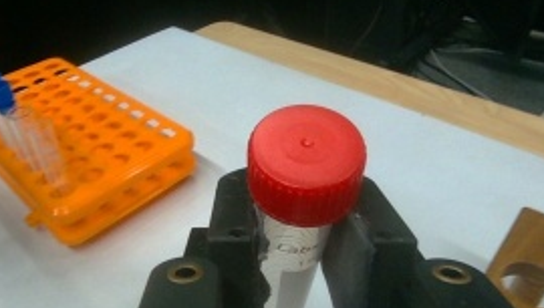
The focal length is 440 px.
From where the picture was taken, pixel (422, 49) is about 1871 mm away.
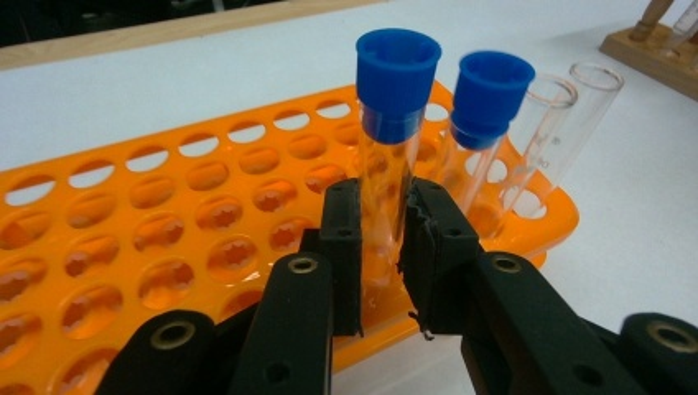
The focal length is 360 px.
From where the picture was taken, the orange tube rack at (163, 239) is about 139 mm away.
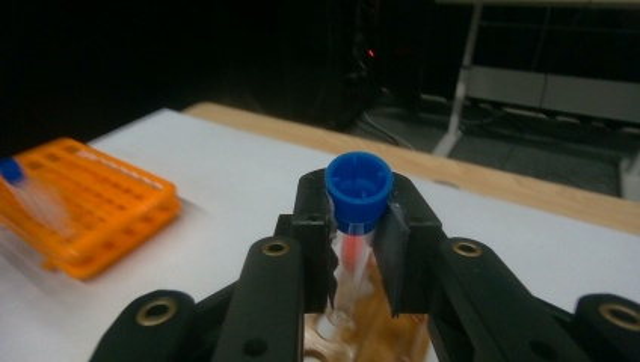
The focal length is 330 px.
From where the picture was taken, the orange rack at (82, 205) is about 345 mm away.
